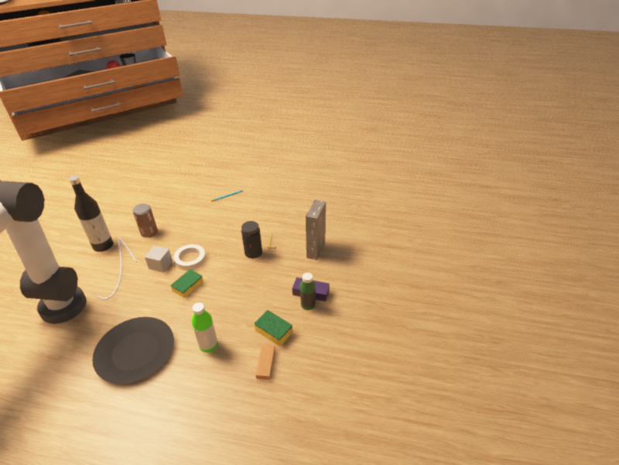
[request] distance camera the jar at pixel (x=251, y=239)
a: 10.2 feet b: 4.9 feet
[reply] b: 4.9 feet
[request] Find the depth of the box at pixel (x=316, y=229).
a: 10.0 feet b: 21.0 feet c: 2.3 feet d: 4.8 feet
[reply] d: 4.8 feet
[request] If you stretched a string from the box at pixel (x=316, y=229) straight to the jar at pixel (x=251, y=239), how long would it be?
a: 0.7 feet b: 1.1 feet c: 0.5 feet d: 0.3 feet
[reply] a: 0.7 feet
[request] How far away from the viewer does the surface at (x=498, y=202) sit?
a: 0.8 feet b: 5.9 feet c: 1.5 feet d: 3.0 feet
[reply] b: 5.9 feet
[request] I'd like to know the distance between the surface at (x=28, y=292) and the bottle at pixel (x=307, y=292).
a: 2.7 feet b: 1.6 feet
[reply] a: 2.7 feet
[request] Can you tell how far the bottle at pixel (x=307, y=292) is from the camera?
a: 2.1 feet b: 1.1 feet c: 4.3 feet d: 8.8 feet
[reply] c: 4.3 feet
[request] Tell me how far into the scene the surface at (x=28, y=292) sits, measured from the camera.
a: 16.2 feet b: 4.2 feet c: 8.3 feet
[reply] b: 4.2 feet
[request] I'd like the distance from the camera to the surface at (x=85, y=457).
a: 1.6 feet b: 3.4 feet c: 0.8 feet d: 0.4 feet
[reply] b: 3.4 feet
